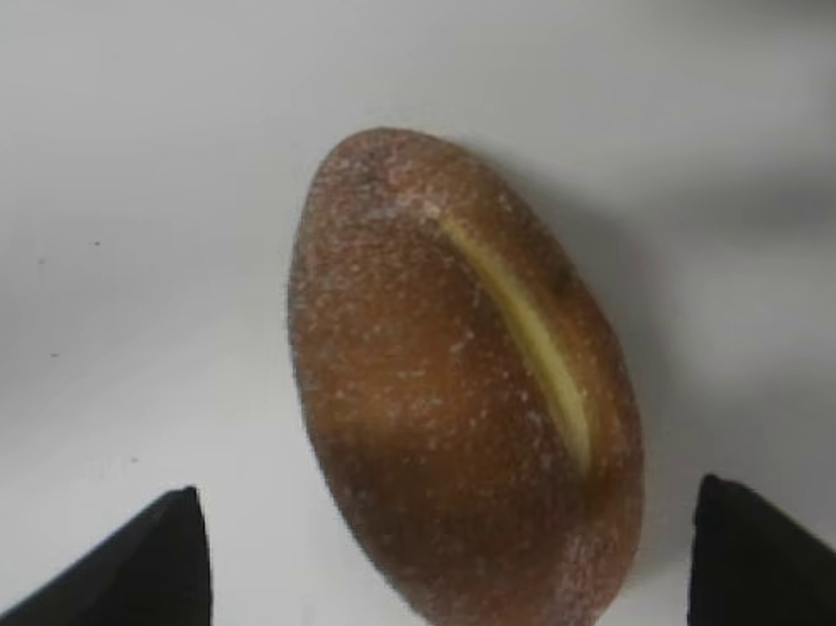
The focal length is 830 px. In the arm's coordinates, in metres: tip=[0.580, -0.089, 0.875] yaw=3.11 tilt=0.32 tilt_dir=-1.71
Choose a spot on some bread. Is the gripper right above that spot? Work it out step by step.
Bread: pixel (471, 411)
Spot straight below the gripper: (442, 500)
Gap right in the image ≈ 0.005 m
Gap up in the image ≈ 0.015 m
Image right, in the arm's axes = (cos(yaw), sin(yaw)) = (cos(3.11), sin(3.11)) = (-1.000, 0.032)
Image up, in the arm's axes = (-sin(yaw), cos(yaw)) = (-0.032, -1.000)
Move = gap right × image right + gap up × image up = 0.005 × (-1.000, 0.032) + 0.015 × (-0.032, -1.000) = (-0.005, -0.015) m
Target = tip + move = (0.580, -0.089) + (-0.005, -0.015) = (0.575, -0.104) m
Distance to move = √((-0.005)² + (-0.015)²) = 0.016 m
Lined up (within 0.02 m)? 0.016 < 0.02, so yes
